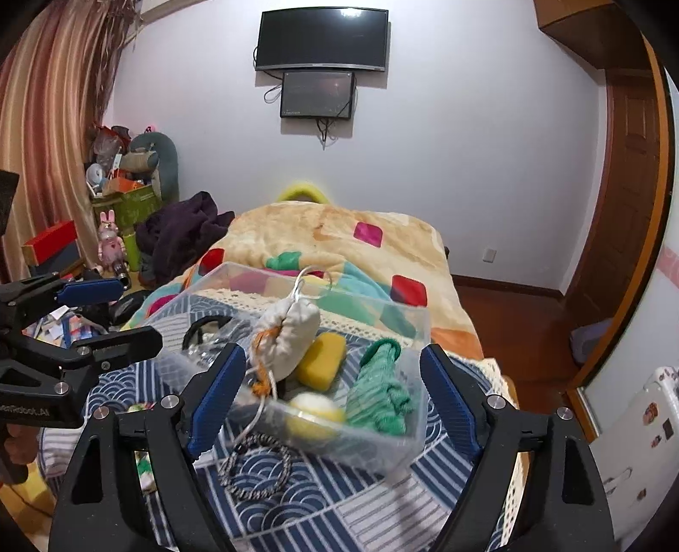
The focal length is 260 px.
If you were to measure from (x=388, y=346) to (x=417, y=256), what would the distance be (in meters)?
0.537

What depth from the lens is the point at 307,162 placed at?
4.623 ft

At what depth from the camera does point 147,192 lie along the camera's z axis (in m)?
1.255

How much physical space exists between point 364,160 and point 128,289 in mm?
1310

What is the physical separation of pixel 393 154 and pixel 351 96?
405 millimetres

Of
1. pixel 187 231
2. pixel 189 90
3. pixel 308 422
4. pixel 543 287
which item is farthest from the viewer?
pixel 543 287

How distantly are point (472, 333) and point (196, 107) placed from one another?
181.7 cm

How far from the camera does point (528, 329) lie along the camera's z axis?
1.324 m

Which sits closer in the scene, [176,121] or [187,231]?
[187,231]

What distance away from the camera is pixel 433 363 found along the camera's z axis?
10.1 cm

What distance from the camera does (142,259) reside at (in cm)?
77.4

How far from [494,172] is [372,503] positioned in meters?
1.690

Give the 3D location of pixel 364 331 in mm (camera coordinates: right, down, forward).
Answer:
(32, 70, 329)

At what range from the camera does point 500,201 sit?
4.597 ft

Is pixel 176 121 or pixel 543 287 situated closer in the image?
pixel 176 121

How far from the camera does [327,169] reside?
1420 mm

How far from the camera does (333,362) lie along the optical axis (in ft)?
0.786

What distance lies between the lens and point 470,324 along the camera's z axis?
1.602ft

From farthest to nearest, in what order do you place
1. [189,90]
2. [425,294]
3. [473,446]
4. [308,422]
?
[189,90], [425,294], [308,422], [473,446]

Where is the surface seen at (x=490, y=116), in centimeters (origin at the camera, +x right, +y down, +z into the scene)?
(88.8, -93.7, 115.2)

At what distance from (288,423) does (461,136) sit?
159.1cm

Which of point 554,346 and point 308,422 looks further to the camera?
point 554,346

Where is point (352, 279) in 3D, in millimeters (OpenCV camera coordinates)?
(25, 7, 509)
